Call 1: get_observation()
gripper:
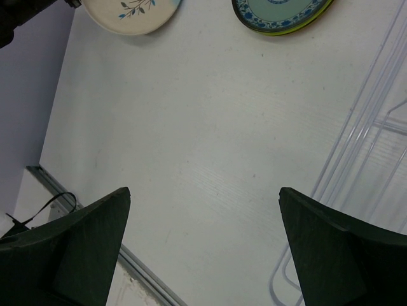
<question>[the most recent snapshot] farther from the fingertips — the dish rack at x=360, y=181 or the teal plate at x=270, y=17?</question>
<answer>The teal plate.</answer>
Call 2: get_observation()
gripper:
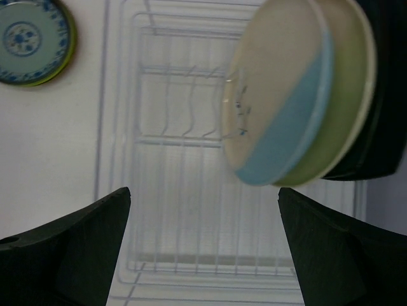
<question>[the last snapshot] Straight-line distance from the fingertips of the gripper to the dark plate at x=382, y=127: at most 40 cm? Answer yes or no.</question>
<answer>Yes.</answer>
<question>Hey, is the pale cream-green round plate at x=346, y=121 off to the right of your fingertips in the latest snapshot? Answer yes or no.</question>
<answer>Yes.</answer>
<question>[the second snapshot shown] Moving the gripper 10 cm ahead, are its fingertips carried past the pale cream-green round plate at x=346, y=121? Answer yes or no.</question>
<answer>Yes.</answer>
